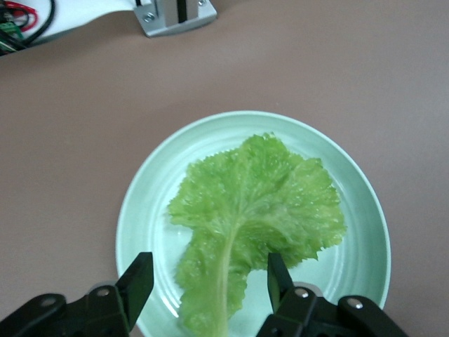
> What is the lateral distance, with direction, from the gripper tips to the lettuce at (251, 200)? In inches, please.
right by 1.1
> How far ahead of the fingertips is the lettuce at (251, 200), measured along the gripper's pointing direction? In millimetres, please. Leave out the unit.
47
